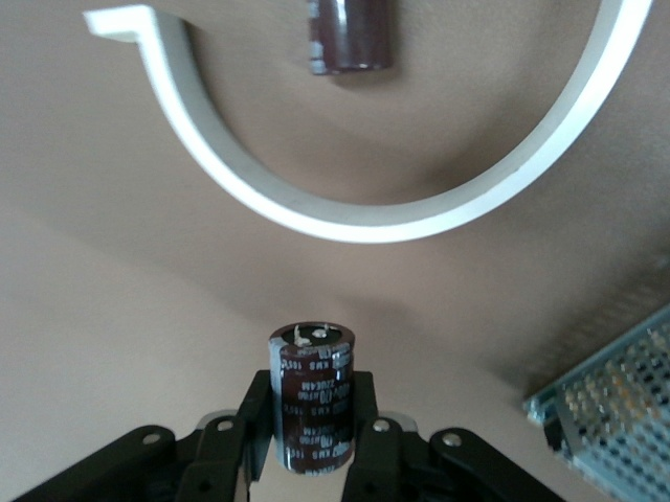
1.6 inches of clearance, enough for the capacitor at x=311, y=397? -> yes
